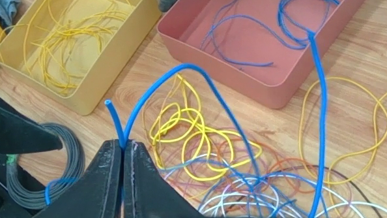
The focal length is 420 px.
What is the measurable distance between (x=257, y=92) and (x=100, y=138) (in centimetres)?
21.4

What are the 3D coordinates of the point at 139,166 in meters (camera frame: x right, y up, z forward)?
(-0.015, -0.015, 0.112)

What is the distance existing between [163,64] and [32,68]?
0.732 ft

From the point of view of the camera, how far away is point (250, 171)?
1.623ft

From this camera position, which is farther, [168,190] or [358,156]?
[358,156]

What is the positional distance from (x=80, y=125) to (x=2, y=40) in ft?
0.618

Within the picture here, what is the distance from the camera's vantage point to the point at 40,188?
0.545 m

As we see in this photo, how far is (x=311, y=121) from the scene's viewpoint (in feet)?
1.662

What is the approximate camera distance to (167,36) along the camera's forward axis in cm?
53.3

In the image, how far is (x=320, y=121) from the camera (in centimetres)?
48.8

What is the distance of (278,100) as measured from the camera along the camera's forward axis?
1.632ft

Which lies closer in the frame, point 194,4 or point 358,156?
point 358,156

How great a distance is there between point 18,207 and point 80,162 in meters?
0.107

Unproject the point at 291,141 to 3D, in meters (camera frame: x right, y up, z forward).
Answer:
(0.108, -0.036, 0.501)

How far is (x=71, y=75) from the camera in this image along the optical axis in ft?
2.030

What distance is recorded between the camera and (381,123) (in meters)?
0.488

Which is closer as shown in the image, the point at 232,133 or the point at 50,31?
the point at 232,133
